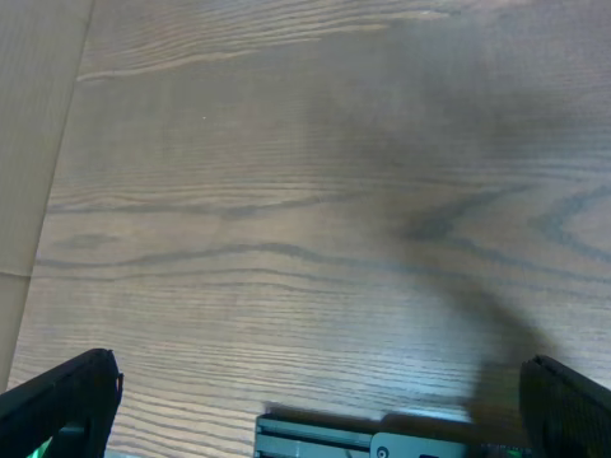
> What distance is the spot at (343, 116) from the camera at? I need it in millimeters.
419
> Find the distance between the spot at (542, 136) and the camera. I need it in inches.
13.5
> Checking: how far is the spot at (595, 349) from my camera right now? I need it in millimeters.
294
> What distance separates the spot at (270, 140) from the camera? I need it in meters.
0.446
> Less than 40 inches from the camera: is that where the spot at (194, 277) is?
Yes
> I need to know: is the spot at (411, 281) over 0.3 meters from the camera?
Yes
